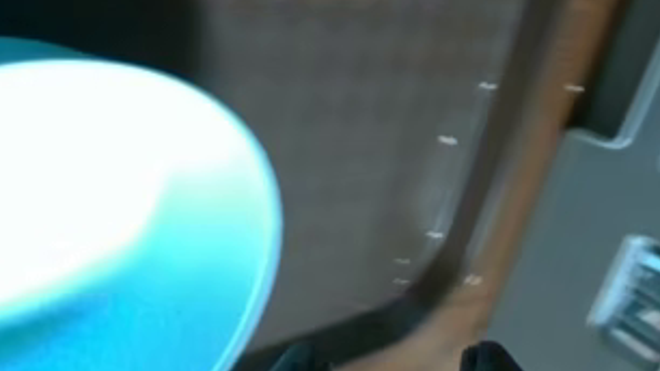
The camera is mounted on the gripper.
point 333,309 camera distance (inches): 12.0
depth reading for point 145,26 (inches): 7.3
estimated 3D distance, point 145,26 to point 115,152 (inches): 1.4
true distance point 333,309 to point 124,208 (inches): 4.9
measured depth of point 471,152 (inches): 12.3
